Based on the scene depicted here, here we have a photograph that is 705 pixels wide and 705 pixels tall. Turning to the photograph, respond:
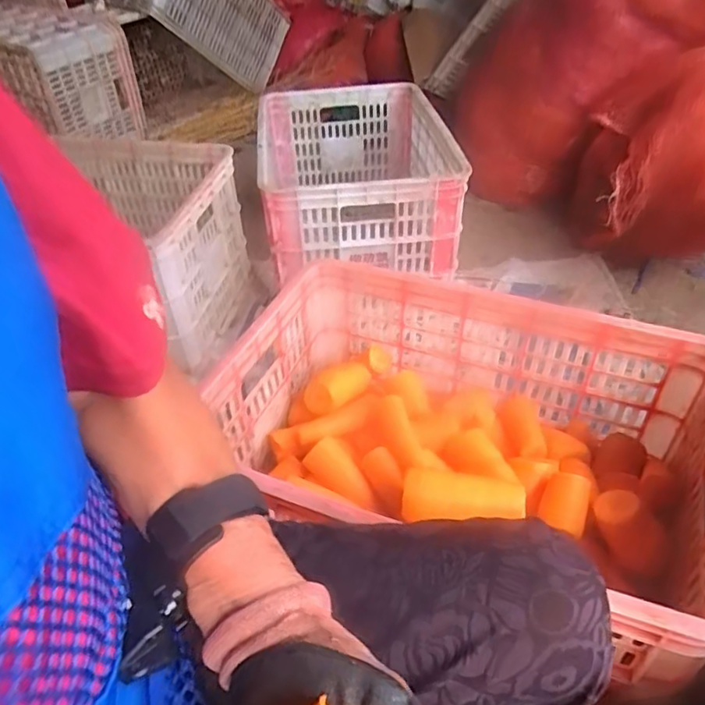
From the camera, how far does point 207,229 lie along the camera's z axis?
3.492 ft

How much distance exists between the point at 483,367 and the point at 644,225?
22.25 inches

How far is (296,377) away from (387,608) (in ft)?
1.702

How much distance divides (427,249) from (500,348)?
33.8 cm

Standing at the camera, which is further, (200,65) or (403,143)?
(200,65)

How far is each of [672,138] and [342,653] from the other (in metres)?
1.075

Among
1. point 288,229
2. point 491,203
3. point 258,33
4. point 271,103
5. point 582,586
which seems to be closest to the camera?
point 582,586

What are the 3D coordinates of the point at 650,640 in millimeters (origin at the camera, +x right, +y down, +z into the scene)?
(221, 214, 430)

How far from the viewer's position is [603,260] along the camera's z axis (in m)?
1.226

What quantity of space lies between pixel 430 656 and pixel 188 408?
0.184 meters

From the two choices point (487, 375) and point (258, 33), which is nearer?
point (487, 375)

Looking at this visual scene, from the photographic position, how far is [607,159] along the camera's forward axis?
1.179 m

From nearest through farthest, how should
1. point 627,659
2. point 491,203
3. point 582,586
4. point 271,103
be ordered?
point 582,586, point 627,659, point 271,103, point 491,203

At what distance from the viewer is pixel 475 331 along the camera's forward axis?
2.463 feet

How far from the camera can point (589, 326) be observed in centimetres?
68.1

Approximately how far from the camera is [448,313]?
74.7 centimetres

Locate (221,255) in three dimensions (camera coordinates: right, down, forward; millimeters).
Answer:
(-249, -185, 1105)

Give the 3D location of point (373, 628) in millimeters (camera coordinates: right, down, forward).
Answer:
(11, 142, 298)

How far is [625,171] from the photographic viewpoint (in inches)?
43.93

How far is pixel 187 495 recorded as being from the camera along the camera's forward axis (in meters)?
0.302

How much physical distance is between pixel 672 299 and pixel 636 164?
299 millimetres

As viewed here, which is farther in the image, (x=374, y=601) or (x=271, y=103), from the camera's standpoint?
(x=271, y=103)

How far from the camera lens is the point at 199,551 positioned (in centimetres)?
29.0
